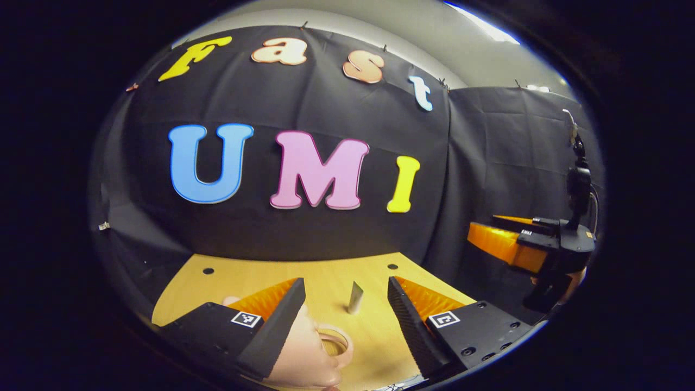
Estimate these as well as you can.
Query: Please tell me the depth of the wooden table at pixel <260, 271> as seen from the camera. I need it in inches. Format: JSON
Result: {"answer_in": 22.5}
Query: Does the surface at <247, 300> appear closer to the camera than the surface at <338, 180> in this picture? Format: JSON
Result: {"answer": true}
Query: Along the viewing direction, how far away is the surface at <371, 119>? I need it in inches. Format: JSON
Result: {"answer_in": 26.2}
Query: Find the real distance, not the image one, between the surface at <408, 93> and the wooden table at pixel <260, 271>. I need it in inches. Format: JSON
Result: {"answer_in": 46.2}
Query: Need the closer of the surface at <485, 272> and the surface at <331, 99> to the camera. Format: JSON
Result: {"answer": "surface at <331, 99>"}
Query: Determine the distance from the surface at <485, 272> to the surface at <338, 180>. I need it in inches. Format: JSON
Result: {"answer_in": 40.5}
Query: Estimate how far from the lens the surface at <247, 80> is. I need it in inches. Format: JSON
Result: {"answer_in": 16.7}
